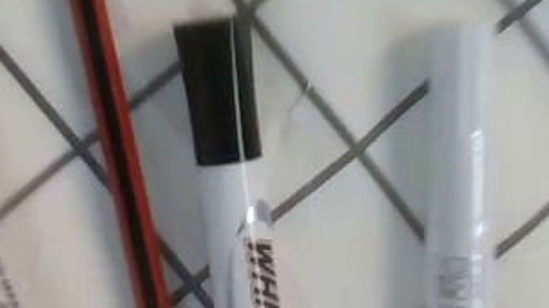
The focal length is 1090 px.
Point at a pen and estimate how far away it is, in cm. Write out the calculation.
Position in the image: (214, 49)
Edge pixels: (209, 242), (271, 233)
Span in the image = sqrt((271 - 209)^2 + (242 - 233)^2) = 63 px
True span ≈ 1.3 cm
Distance from the camera = focal length * true span / span in the image = 1090 * 1.3 / 63 = 22.5 cm
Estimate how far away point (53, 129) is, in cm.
23.9
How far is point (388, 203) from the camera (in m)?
0.244
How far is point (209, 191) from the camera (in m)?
0.230
